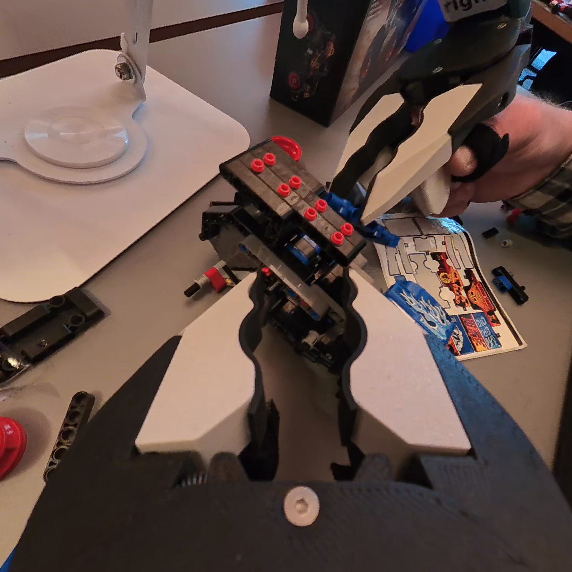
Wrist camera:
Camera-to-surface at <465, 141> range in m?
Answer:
0.178 m
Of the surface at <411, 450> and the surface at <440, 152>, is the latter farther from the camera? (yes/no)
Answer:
yes
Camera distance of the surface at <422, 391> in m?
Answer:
0.070 m
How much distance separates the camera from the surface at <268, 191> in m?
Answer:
0.133 m
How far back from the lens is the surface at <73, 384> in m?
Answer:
0.156 m
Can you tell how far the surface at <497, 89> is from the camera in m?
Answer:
0.158 m
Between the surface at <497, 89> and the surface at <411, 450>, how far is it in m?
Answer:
0.195 m
